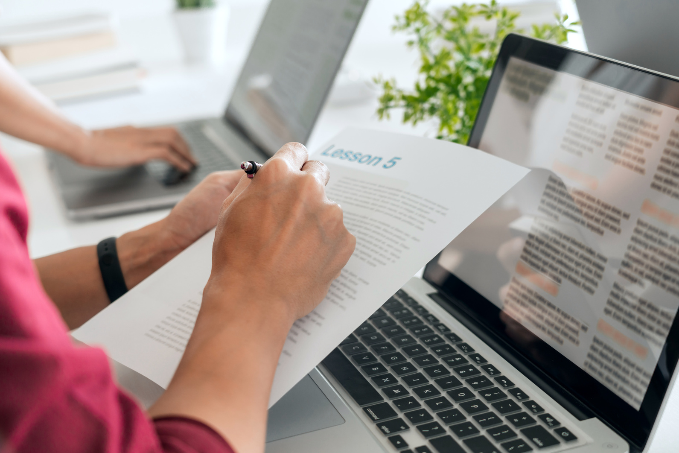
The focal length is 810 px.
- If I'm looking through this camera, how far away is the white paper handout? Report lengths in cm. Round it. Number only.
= 50
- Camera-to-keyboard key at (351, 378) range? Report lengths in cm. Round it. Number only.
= 52
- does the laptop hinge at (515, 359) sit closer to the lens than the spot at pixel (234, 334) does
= no
